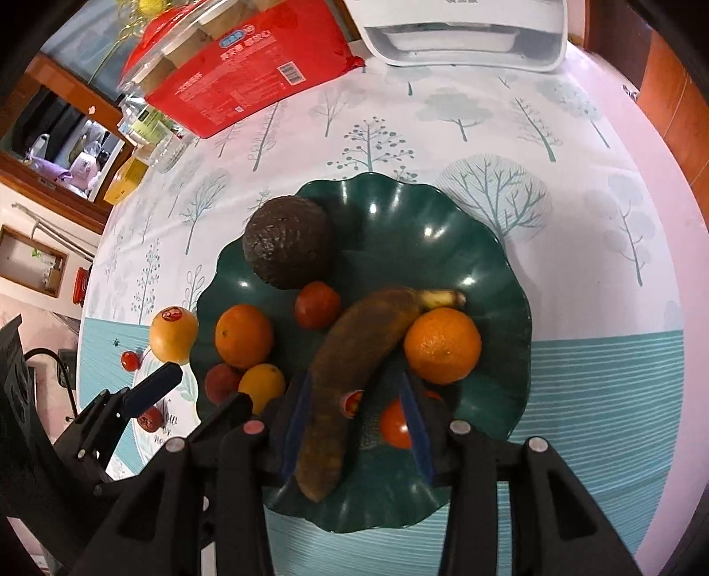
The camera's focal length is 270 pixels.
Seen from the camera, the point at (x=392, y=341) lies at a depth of 14.0 centimeters.
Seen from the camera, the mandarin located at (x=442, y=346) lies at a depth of 12.5 centimeters.
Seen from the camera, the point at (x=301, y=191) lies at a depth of 19.2 centimeters.
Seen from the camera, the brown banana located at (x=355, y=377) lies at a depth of 13.6 centimeters.
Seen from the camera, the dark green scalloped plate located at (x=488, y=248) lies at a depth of 14.0 centimeters.
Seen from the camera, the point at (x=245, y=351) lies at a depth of 16.7 centimeters.
